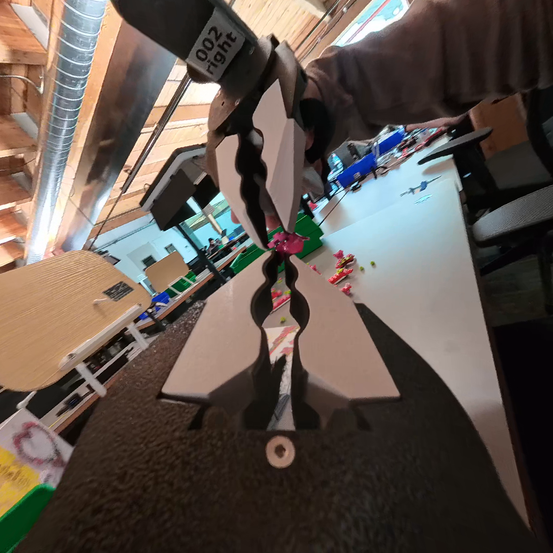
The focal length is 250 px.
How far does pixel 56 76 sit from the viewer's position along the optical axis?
198.5 cm

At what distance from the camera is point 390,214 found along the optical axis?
0.619 meters

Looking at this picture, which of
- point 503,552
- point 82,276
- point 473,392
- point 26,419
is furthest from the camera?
point 82,276

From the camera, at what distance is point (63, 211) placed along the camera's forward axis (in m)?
4.156

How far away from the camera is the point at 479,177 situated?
2.881 feet

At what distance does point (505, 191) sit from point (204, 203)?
109.0cm

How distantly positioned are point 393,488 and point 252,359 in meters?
0.043

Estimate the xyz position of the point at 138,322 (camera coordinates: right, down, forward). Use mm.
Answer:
(-1262, 425, 2267)

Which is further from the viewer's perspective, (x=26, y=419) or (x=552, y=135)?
(x=552, y=135)

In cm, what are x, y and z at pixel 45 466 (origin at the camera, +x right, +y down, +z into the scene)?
(-38.2, 31.5, 40.8)

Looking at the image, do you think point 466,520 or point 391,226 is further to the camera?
point 391,226

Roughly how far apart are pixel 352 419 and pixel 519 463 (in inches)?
6.00

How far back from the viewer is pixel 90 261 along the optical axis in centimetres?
65.1

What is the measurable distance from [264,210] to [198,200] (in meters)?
0.856

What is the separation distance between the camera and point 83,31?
1.738 metres

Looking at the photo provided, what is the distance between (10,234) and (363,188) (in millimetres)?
5969

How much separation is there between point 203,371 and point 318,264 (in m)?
0.564

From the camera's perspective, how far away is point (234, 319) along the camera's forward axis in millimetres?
87

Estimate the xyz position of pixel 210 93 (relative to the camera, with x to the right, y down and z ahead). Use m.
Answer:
(-1.317, -3.701, 5.067)

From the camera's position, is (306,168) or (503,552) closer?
(503,552)

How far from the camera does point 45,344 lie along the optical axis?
0.462 m

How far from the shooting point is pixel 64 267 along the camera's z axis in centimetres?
59.4

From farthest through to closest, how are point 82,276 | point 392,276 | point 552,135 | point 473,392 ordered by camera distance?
1. point 552,135
2. point 82,276
3. point 392,276
4. point 473,392
